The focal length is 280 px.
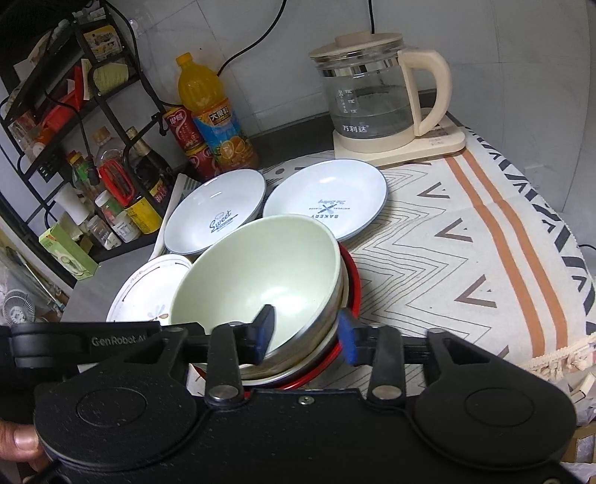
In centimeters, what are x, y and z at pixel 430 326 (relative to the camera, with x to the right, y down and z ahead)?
(12.2, 7.9, 24.6)

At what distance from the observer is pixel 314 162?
0.501m

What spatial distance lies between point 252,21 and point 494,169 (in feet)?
1.667

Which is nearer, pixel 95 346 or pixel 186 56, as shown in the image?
pixel 95 346

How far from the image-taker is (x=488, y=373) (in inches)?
2.19

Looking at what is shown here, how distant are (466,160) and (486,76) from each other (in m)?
0.308

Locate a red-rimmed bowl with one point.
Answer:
[352,287]

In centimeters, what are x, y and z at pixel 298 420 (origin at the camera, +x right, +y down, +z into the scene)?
(-0.2, 3.6, 4.9)

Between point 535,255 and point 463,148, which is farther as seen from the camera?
point 463,148

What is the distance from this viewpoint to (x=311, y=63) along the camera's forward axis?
47.2cm

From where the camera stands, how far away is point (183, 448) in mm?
38

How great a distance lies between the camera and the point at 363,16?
392 millimetres

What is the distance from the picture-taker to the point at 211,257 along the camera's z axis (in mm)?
238

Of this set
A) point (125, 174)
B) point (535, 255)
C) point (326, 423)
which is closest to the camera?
point (326, 423)

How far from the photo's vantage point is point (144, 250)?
1.752 feet

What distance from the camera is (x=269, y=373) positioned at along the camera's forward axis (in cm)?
15.0

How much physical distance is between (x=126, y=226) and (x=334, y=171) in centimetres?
46.7

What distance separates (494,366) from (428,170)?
1.287 feet
